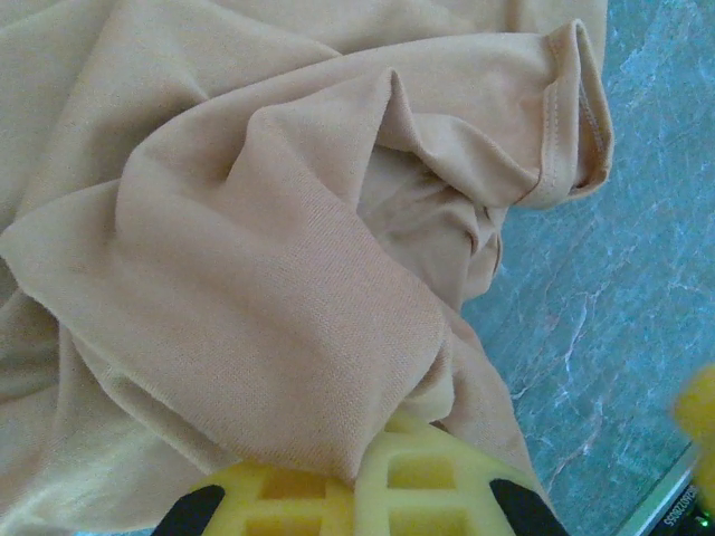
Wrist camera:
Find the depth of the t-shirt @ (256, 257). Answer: 7.5 centimetres, roughly.
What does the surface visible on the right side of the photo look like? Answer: It is a blue-green surface with a marbled pattern of pale veins.
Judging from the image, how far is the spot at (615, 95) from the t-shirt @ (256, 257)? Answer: Close to 25.7 centimetres.
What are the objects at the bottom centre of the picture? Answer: They are the yellow, ribbed fingers of the gripper.
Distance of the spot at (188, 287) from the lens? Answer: 7.7 centimetres.
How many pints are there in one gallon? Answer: Eight pints
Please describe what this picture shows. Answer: A crumpled beige piece of fabric with a stitched hem lies on a blue-green marbled surface, with yellow gripper fingers touching it at the bottom edge.
